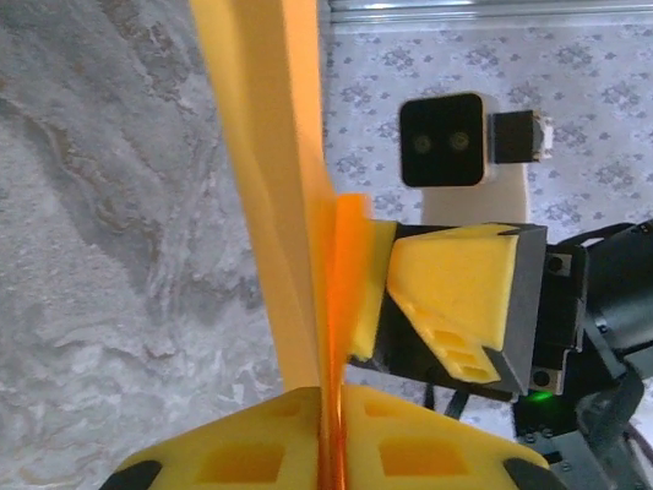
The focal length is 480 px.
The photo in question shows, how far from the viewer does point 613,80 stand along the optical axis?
2.202ft

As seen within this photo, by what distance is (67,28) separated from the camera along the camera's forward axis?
240 millimetres

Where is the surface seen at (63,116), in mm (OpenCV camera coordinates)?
(-136, -66, 243)

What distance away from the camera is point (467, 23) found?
722 mm

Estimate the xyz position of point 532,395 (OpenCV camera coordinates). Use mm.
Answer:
(115, 84, 270)

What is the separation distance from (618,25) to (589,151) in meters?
0.186

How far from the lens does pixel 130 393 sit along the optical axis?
1.041ft

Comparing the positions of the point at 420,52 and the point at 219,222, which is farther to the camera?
the point at 420,52

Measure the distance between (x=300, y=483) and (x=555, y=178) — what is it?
28.33 inches

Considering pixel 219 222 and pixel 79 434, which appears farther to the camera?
pixel 219 222

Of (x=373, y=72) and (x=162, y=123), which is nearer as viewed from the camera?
(x=162, y=123)

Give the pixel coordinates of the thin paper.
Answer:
(262, 120)

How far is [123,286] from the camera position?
30.2cm

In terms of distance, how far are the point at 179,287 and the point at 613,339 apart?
0.284m

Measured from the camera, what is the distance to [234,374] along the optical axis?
0.478 m

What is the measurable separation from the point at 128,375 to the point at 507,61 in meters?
0.667

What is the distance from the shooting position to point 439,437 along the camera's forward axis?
0.070 m

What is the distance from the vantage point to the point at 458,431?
0.071 m
